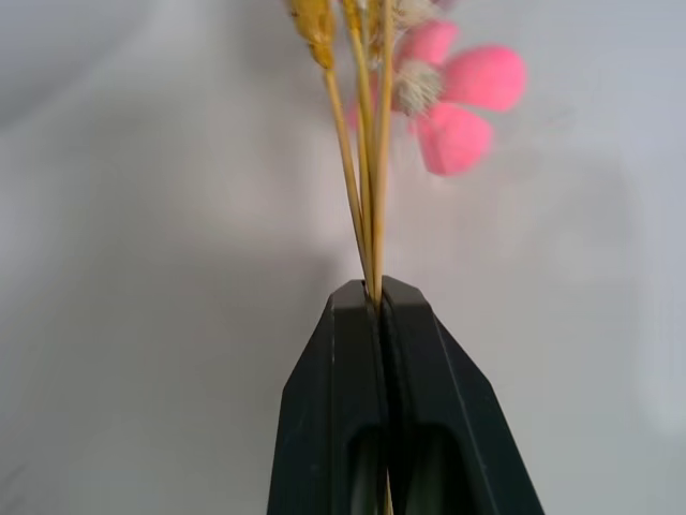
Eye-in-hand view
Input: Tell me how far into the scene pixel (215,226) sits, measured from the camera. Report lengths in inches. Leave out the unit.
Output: 4.9
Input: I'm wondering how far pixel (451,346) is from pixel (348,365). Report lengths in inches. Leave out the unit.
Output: 0.7
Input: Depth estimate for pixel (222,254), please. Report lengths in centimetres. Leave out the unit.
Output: 12.2
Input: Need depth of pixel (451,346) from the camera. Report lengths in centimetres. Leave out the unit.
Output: 6.9
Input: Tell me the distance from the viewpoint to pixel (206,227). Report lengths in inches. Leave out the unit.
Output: 4.9
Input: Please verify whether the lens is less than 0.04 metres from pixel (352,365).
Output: No.
